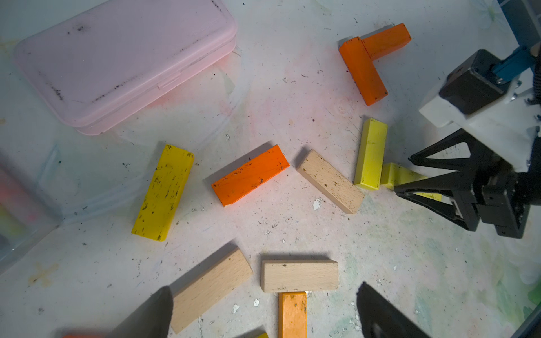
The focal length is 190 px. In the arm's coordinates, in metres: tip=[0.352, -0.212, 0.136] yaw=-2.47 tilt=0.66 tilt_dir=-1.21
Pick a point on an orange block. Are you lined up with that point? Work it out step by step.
Orange block: pixel (232, 187)
Going straight down, the gripper lands at: (240, 248)
Offset right in the image ≈ -0.010 m
Offset up in the image ≈ 0.061 m
Image right, in the arm's axes = (cos(yaw), sin(yaw)) = (cos(-2.47), sin(-2.47)) = (-0.783, -0.622)
Image up, in the arm's axes = (-sin(yaw), cos(yaw)) = (0.622, -0.783)
Move = offset right × image right + offset up × image up = -0.010 × (-0.783, -0.622) + 0.061 × (0.622, -0.783) = (0.046, -0.042) m
Target = tip + move = (0.352, -0.212) + (0.046, -0.042) = (0.398, -0.254) m
Distance to move = √(0.046² + (-0.042)²) = 0.062 m
Lined up (within 0.02 m)? 0.062 ≥ 0.02, so no
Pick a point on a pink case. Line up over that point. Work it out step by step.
Pink case: pixel (106, 61)
Going straight down, the gripper lands at: (240, 248)
Offset right in the image ≈ -0.132 m
Offset up in the image ≈ 0.167 m
Image right, in the arm's axes = (cos(yaw), sin(yaw)) = (cos(-2.47), sin(-2.47)) = (-0.783, -0.622)
Image up, in the arm's axes = (-sin(yaw), cos(yaw)) = (0.622, -0.783)
Move = offset right × image right + offset up × image up = -0.132 × (-0.783, -0.622) + 0.167 × (0.622, -0.783) = (0.207, -0.049) m
Target = tip + move = (0.352, -0.212) + (0.207, -0.049) = (0.559, -0.261) m
Distance to move = √(0.207² + (-0.049)²) = 0.213 m
Already lined up (within 0.02 m)? 0.213 ≥ 0.02, so no
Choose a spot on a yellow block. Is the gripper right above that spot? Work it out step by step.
Yellow block: pixel (162, 198)
Going straight down, the gripper lands at: (240, 248)
Offset right in the image ≈ -0.079 m
Offset up in the image ≈ 0.049 m
Image right, in the arm's axes = (cos(yaw), sin(yaw)) = (cos(-2.47), sin(-2.47)) = (-0.783, -0.622)
Image up, in the arm's axes = (-sin(yaw), cos(yaw)) = (0.622, -0.783)
Move = offset right × image right + offset up × image up = -0.079 × (-0.783, -0.622) + 0.049 × (0.622, -0.783) = (0.092, 0.011) m
Target = tip + move = (0.352, -0.212) + (0.092, 0.011) = (0.444, -0.201) m
Distance to move = √(0.092² + 0.011²) = 0.093 m
Lined up (within 0.02 m)? 0.093 ≥ 0.02, so no
